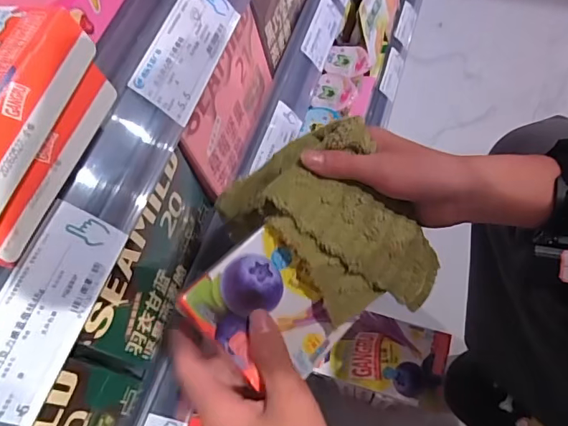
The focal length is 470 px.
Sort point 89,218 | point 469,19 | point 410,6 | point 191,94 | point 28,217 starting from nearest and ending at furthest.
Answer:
point 28,217 < point 89,218 < point 191,94 < point 410,6 < point 469,19

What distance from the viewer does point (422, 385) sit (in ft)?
1.80

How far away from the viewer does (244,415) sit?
262mm

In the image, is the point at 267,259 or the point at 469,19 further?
the point at 469,19

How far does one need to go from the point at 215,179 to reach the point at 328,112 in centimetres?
29.2

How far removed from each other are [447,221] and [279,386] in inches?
6.92

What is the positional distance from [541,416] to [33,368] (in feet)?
1.93

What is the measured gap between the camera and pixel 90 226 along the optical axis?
0.800 feet

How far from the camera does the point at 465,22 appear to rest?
3.526 ft

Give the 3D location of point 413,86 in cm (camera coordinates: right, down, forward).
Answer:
(28.3, -27.7, 100.6)

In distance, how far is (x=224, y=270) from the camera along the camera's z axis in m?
0.29

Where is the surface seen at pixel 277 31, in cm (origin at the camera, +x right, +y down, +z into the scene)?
(-0.6, -18.9, 49.2)

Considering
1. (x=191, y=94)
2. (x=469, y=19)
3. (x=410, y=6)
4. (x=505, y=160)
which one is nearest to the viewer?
(x=191, y=94)

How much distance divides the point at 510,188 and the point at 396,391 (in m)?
0.32

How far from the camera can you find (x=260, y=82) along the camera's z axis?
0.47 m

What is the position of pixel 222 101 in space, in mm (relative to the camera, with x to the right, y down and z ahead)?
(-51, -94, 406)

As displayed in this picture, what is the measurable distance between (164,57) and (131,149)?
59 millimetres

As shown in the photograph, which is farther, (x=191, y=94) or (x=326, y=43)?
(x=326, y=43)

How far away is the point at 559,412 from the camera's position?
1.763 ft

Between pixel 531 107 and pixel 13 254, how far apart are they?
1.04 metres

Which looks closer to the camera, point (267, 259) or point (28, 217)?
point (28, 217)

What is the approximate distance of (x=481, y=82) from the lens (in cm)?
99.6

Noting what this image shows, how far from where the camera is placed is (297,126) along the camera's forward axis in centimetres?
51.9
